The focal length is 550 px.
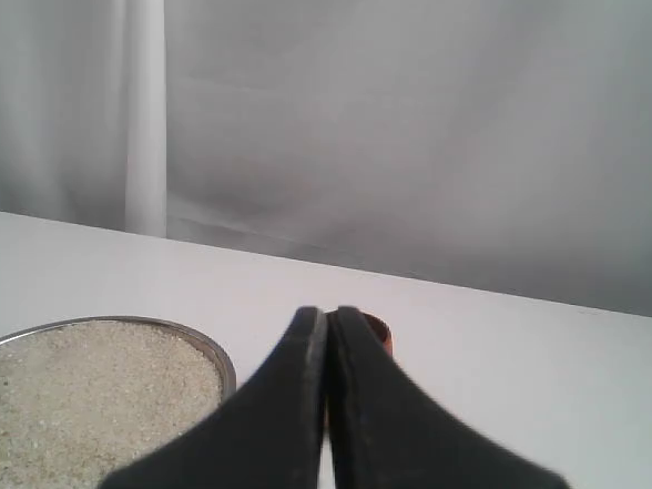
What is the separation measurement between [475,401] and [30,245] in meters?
0.611

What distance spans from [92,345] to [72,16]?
58.7 centimetres

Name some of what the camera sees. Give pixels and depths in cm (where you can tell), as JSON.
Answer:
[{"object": "wooden cup", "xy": [381, 330]}, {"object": "steel plate", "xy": [212, 354], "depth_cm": 49.0}]

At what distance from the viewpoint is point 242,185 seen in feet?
2.999

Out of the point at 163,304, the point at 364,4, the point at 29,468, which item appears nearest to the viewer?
the point at 29,468

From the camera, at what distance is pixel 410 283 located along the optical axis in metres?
0.720

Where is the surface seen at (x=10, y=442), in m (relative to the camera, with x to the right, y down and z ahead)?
(-0.214, 0.134, 0.376)

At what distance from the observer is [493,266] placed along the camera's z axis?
0.822 metres

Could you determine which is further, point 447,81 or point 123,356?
point 447,81

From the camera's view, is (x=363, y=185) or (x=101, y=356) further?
(x=363, y=185)

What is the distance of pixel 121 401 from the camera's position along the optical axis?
0.434 metres

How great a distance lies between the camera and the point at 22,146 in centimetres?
96.6

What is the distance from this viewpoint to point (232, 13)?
794 mm

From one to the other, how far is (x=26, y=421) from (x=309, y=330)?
37.4 centimetres

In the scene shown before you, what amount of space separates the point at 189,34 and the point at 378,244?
1.428ft

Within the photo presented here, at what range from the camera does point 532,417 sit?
48.1cm

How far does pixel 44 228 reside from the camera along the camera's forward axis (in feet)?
2.663

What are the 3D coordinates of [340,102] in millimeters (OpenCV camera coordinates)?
(22, -212, 808)
